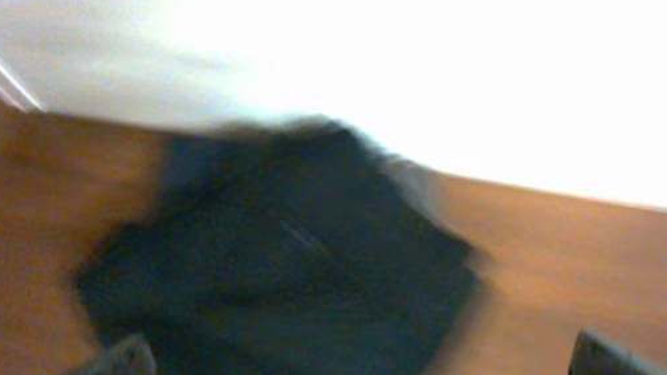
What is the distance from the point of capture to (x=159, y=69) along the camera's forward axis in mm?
451

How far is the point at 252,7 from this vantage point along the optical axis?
1.178ft

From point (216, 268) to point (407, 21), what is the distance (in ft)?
0.906

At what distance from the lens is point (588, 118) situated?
0.383m

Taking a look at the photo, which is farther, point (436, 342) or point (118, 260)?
point (118, 260)

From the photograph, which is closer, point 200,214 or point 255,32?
point 255,32

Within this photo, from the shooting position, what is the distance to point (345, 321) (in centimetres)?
37.5

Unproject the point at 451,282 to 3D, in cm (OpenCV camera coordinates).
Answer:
(10.4, 8.4, 37.0)

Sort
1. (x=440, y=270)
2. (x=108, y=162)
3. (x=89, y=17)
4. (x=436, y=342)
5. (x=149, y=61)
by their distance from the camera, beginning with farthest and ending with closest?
(x=108, y=162), (x=149, y=61), (x=89, y=17), (x=440, y=270), (x=436, y=342)

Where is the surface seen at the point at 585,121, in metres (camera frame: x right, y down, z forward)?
(0.235, -0.062, 0.386)

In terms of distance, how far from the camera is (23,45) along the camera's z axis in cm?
46.2

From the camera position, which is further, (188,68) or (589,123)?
(188,68)

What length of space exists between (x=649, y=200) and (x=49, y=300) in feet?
2.203

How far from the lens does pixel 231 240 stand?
1.400 ft

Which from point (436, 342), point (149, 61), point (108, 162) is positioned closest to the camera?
point (436, 342)

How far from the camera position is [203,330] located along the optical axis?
14.90 inches

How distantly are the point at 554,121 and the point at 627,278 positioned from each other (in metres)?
0.201

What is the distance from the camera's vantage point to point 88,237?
49.7 centimetres

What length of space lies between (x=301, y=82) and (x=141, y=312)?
25.4 cm

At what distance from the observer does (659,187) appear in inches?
17.61

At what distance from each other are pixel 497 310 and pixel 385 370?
154 mm

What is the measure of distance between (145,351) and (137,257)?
329 mm

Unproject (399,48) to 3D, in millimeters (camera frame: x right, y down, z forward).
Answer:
(56, -116, 361)
